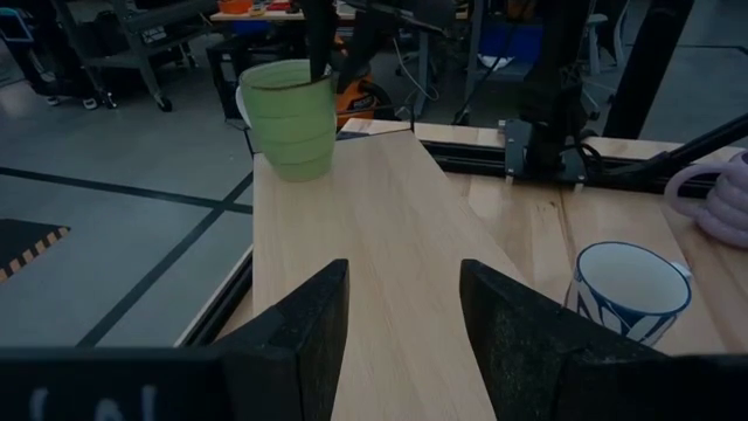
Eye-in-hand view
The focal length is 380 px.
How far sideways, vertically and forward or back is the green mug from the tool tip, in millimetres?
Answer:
93 mm to the left, 33 mm up and 251 mm forward to get there.
